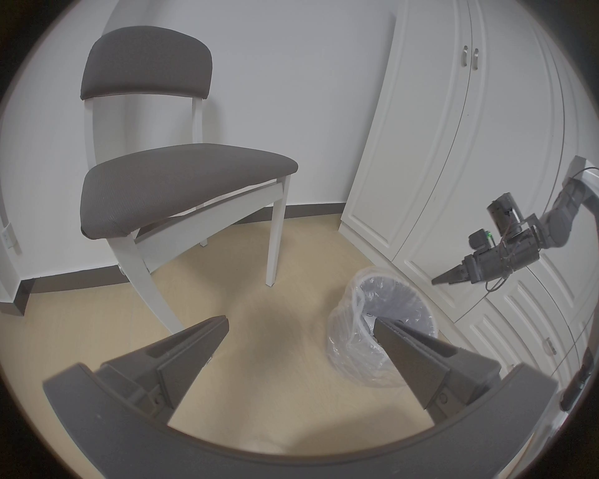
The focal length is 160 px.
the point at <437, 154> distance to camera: 17.4 inches.
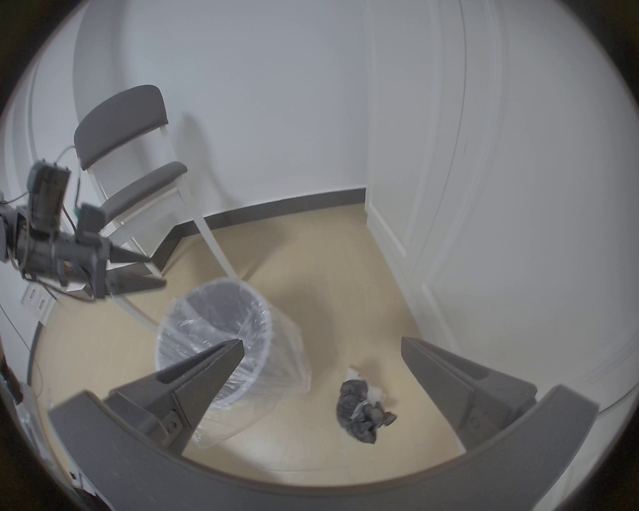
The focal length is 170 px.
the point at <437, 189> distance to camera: 10.6 inches.
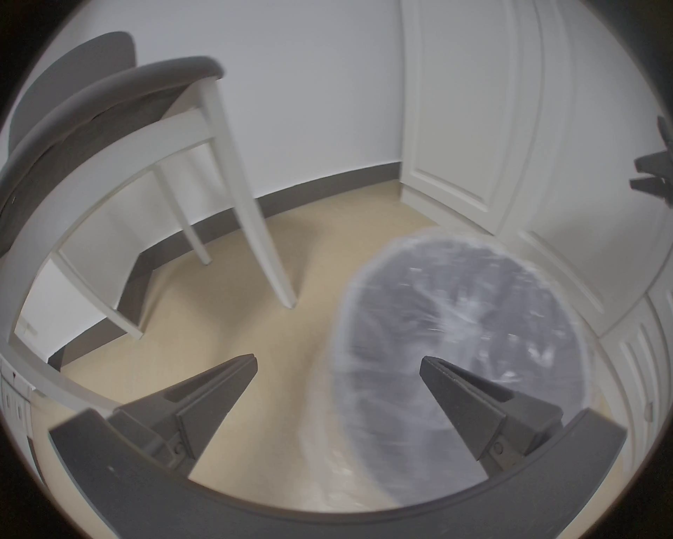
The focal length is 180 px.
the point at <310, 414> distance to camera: 10.0 inches.
